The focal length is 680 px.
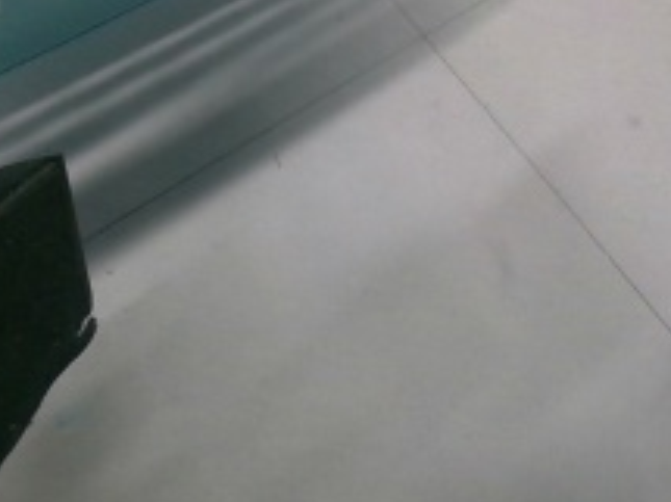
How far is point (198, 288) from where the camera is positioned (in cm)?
12.3

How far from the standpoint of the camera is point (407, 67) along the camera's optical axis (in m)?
0.141

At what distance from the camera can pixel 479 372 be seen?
0.123 m

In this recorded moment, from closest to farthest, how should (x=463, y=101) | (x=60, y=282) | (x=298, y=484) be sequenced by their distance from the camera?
1. (x=60, y=282)
2. (x=298, y=484)
3. (x=463, y=101)

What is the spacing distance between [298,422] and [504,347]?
40mm

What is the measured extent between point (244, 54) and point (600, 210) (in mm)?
79

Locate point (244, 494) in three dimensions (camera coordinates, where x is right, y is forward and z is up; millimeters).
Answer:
(-15, 114, -41)

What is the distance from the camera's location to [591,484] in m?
0.119

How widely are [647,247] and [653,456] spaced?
1.60 inches

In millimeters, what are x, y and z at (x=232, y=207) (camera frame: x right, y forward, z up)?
(-19, 129, 8)

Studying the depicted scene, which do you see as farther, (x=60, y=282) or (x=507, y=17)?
(x=507, y=17)

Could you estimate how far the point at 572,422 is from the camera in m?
0.122

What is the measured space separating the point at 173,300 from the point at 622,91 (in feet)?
0.339

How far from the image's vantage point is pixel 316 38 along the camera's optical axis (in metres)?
0.141

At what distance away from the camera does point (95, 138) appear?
130 mm

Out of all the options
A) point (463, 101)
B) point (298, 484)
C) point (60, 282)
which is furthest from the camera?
point (463, 101)

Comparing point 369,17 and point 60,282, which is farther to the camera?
point 369,17

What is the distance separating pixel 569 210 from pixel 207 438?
0.268 feet

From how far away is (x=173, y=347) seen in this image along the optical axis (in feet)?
0.394

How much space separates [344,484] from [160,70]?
8.6 centimetres

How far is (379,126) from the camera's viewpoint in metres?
0.136

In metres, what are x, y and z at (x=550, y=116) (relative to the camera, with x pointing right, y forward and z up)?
(0.045, 0.141, 0.028)

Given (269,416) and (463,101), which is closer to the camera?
(269,416)
